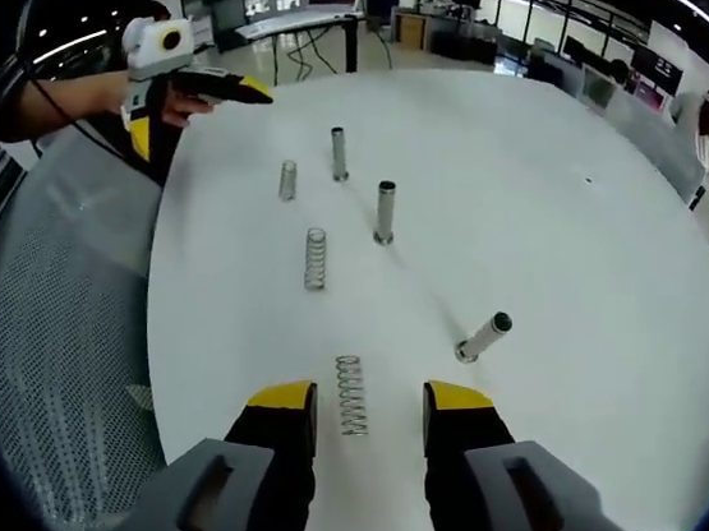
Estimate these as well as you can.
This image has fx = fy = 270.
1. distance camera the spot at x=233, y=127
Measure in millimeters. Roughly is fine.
Approximately 368 mm.
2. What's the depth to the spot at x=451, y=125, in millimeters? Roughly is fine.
Roughly 346 mm.
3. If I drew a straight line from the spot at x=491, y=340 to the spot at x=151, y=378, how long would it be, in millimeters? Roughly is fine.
About 242 mm.
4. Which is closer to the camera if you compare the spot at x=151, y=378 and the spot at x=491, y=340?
That would be the spot at x=491, y=340.
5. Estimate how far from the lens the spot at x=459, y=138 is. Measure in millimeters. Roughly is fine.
It's 323 mm away.
